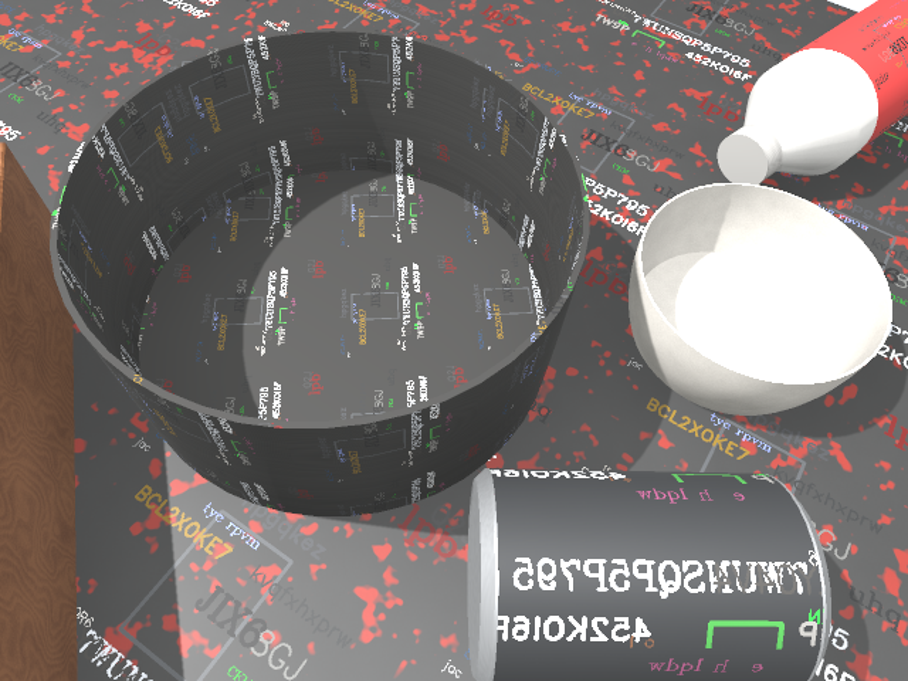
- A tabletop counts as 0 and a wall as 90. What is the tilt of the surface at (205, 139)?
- Approximately 90°
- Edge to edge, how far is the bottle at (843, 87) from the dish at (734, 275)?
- Approximately 2.2 centimeters
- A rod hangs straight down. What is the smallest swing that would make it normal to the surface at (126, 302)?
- Approximately 89°
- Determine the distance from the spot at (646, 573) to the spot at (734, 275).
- Approximately 20.6 centimeters
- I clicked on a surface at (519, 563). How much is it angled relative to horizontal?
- Approximately 10°
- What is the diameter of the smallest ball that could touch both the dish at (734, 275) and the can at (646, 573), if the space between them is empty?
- Approximately 4.1 centimeters
